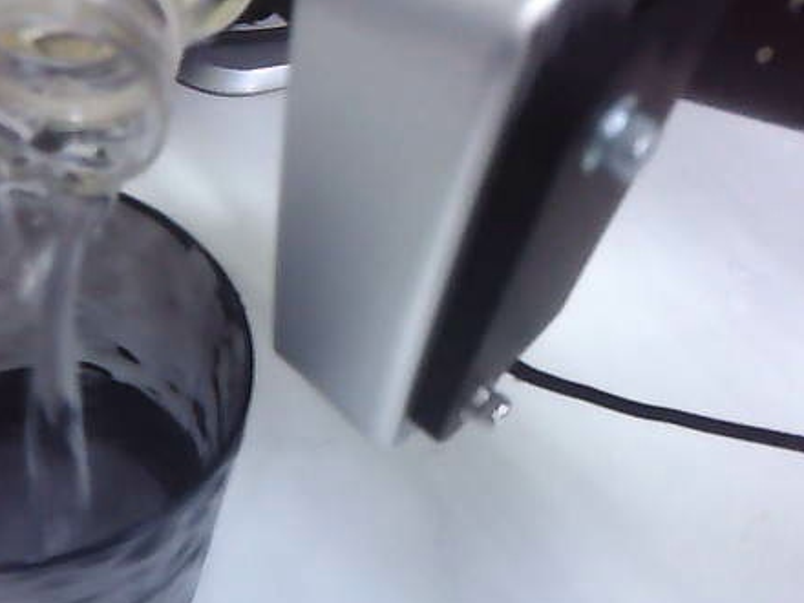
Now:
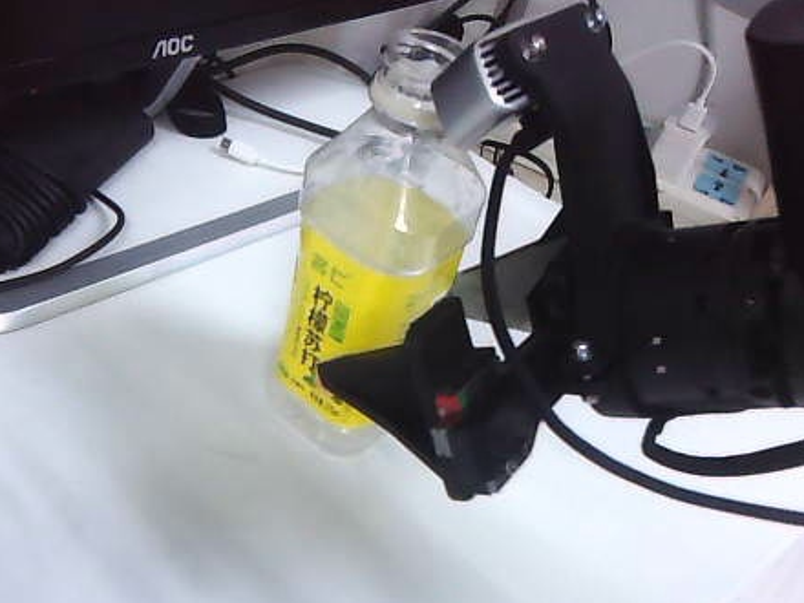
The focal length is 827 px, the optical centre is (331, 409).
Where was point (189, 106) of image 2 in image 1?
out of view
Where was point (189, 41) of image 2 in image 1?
out of view
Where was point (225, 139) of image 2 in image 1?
out of view
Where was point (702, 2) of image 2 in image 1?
out of view
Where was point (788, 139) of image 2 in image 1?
moved
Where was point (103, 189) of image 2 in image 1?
out of view
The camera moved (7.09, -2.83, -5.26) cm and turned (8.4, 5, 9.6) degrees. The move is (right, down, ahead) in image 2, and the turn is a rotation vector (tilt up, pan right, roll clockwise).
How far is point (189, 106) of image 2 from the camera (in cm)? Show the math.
Same point in image 1: out of view, so can't triangulate
Estimated depth ≈ 52.4 cm
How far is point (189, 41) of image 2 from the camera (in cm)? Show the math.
Same point in image 1: out of view, so can't triangulate
Estimated depth ≈ 40.9 cm
